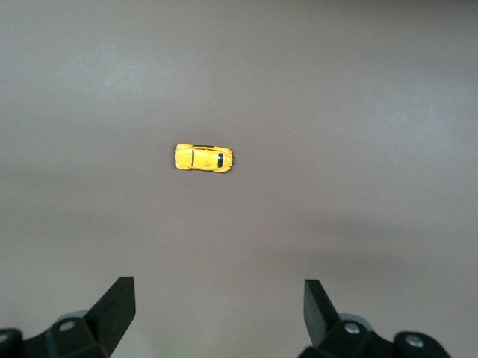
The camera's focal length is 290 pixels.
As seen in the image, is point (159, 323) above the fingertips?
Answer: no
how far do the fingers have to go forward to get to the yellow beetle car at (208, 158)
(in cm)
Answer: 36.2
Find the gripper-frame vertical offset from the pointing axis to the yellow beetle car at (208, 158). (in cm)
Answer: 5.7 up
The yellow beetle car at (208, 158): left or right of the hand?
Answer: left
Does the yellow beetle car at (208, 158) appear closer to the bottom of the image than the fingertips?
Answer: no
